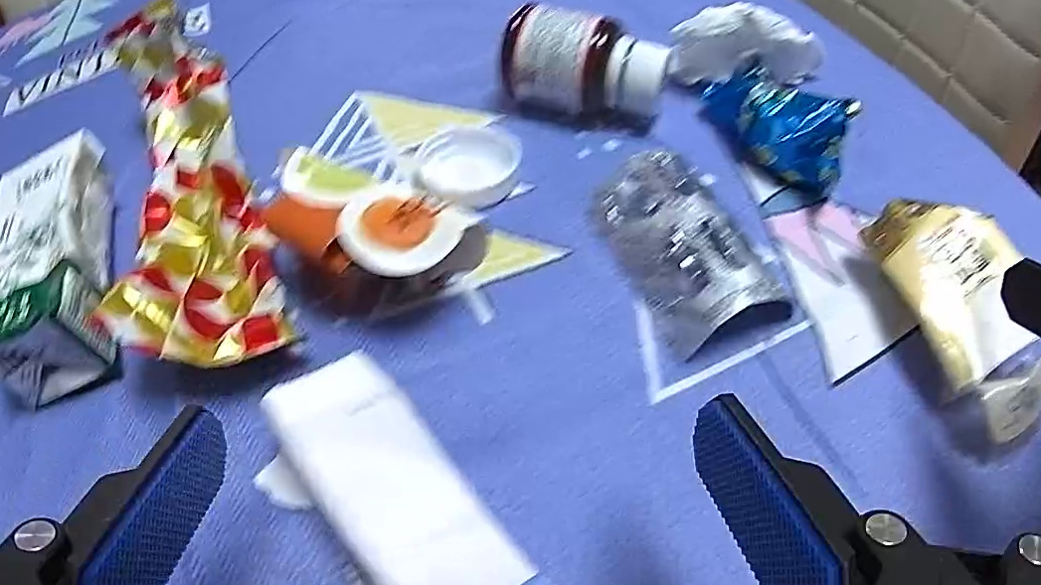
the small jar at (567, 60) maximum length (mm): 69
the small jar at (567, 60) to the blue wrapper at (787, 131) straight line (mm): 94
